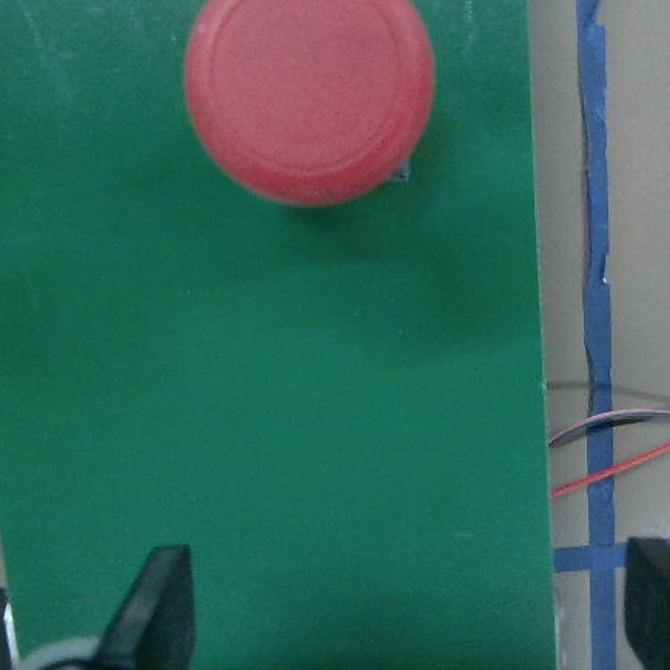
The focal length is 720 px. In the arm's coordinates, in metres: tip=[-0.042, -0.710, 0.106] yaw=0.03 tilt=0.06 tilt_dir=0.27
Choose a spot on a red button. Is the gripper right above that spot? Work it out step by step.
Red button: at (308, 62)
Spot straight below the gripper: (389, 504)
Error right in the image ≈ -0.018 m
Error up in the image ≈ 0.107 m
Image right, in the arm's axes = (cos(yaw), sin(yaw)) = (cos(0.03), sin(0.03)) = (1.000, 0.030)
Image up, in the arm's axes = (-sin(yaw), cos(yaw)) = (-0.030, 1.000)
Move = error right × image right + error up × image up = -0.018 × (1.000, 0.030) + 0.107 × (-0.030, 1.000) = (-0.021, 0.106) m
Target = tip + move = (-0.042, -0.710) + (-0.021, 0.106) = (-0.063, -0.604) m
Distance to move = √((-0.021)² + 0.106²) = 0.108 m
Lined up (within 0.02 m)? 0.108 ≥ 0.02, so no
